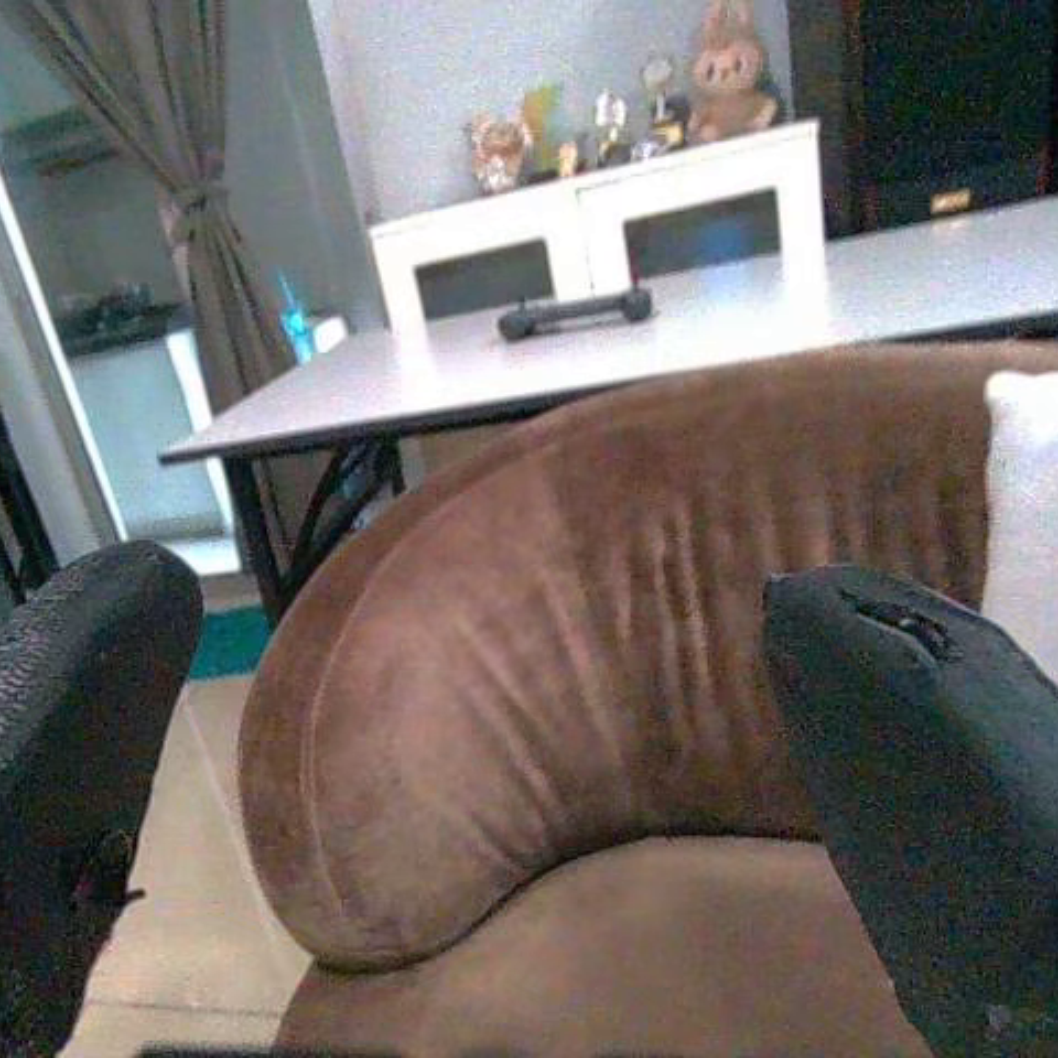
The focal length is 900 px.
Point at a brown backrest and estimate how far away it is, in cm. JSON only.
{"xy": [512, 684], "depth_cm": 72.9}
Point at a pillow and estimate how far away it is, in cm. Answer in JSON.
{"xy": [1045, 585], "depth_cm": 49.0}
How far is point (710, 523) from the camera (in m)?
0.721
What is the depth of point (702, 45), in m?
1.578
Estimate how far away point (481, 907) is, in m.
0.719
